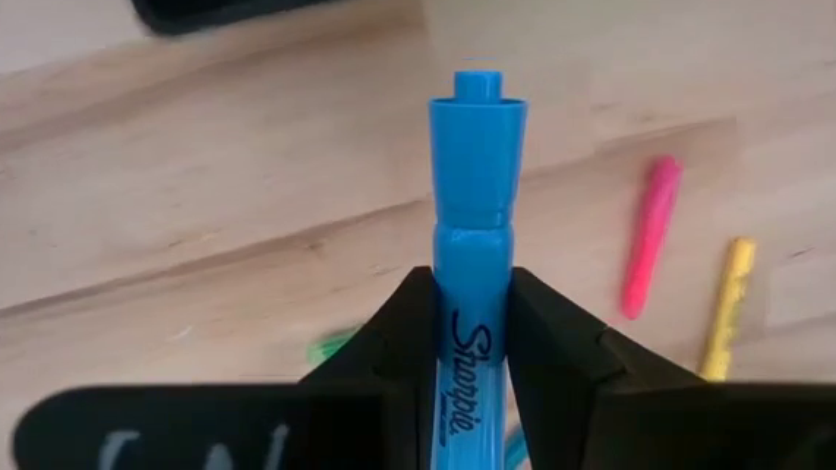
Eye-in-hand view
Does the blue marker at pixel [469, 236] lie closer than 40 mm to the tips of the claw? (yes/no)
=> yes
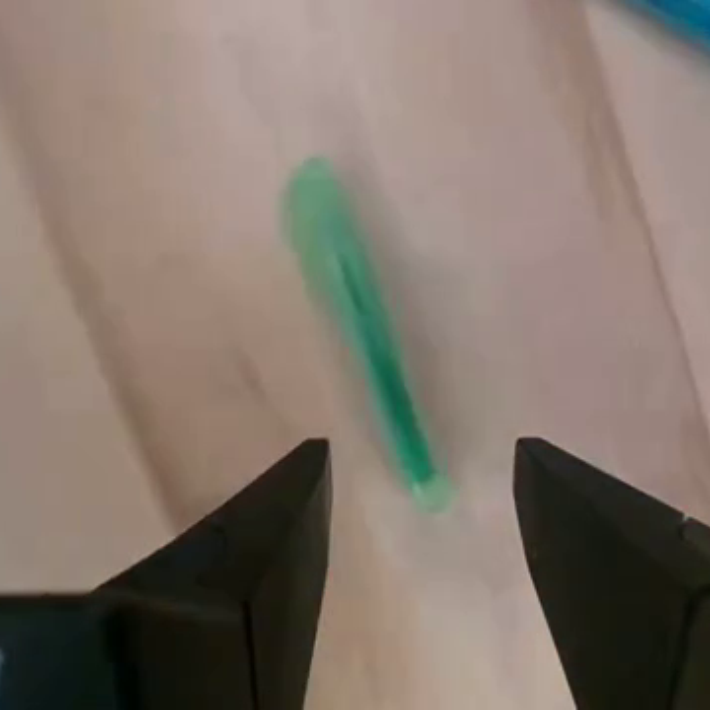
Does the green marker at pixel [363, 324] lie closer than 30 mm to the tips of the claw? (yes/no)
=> no
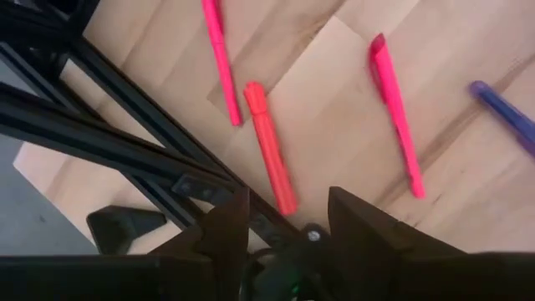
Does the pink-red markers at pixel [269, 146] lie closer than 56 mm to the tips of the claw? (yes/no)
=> no
